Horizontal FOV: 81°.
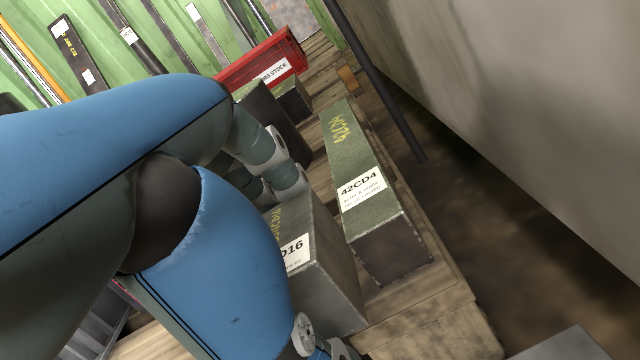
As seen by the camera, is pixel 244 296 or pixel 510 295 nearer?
pixel 244 296

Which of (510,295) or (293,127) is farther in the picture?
(293,127)

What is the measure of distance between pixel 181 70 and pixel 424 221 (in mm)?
1792

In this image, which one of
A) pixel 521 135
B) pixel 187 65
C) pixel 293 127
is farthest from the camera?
pixel 187 65

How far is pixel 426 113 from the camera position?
752 millimetres

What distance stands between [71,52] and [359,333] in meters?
1.94

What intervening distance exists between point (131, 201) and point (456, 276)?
0.20 meters

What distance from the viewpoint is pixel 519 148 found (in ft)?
0.77

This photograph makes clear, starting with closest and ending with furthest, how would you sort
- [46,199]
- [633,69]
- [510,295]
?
[46,199]
[633,69]
[510,295]

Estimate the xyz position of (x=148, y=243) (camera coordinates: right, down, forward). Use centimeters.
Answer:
(-4.8, 1.8, 10.5)

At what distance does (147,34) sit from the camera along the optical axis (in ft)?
5.71

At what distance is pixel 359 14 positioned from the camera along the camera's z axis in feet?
1.86

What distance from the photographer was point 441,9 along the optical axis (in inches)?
8.84

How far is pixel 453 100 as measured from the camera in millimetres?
323

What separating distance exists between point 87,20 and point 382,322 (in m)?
1.99

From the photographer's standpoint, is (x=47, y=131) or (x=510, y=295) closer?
(x=47, y=131)

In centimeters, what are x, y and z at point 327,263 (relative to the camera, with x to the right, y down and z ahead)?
(0.4, 4.9, 21.7)

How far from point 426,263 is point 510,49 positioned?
0.13 meters

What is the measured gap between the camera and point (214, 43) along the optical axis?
1.69 m

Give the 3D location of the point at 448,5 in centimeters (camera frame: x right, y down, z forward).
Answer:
(7.2, -9.8, 21.0)

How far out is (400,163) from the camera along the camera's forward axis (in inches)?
25.79

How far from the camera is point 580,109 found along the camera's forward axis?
0.472 ft
